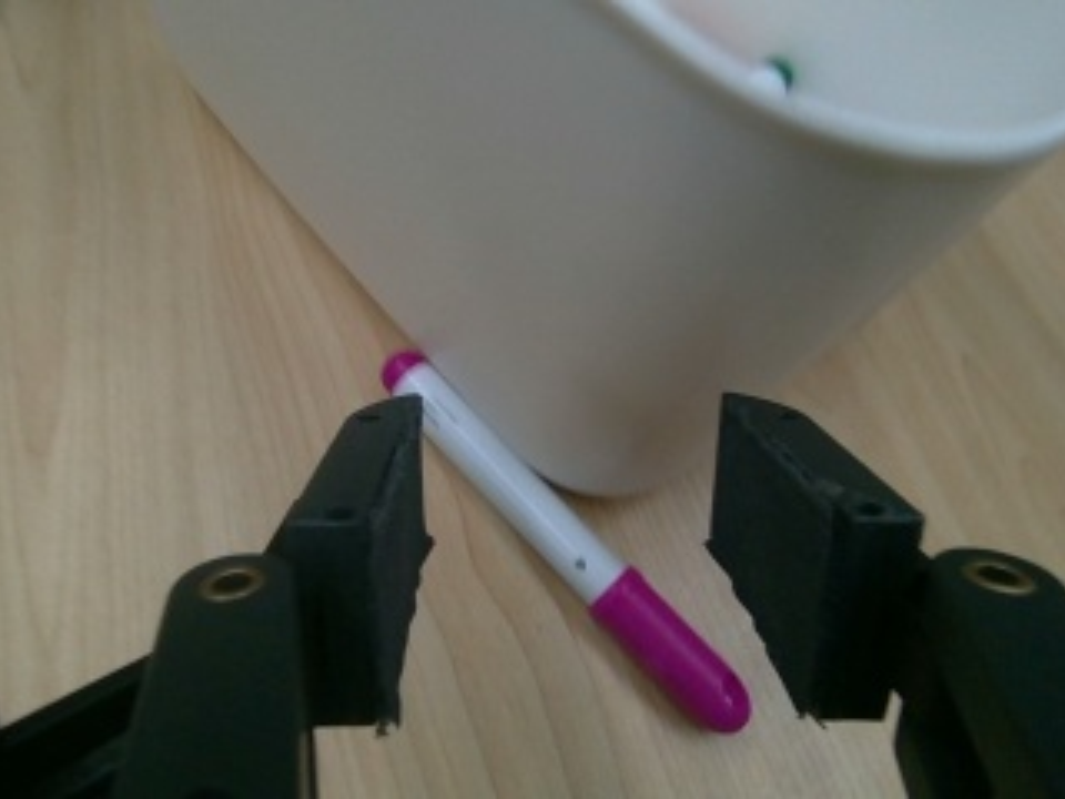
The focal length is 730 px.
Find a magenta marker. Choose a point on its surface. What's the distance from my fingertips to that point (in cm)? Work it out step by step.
Where the fingertips would meet: at (567, 455), depth ≈ 11.2 cm
Magenta marker: at (564, 544), depth ≈ 19.0 cm
Ahead = object depth − fingertip depth = 19.0 − 11.2 = 7.8 cm
Right of the fingertips ≈ 0.5 cm
Down from the fingertips ≈ 2.9 cm
Distance = √(ahead² + right² + down²) = √(7.8² + 0.5² + 2.9²) = 8.3 cm
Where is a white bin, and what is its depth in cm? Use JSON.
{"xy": [607, 218], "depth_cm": 10.8}
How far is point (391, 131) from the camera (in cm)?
14.6
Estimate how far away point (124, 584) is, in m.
0.185
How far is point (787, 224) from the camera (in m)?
0.090
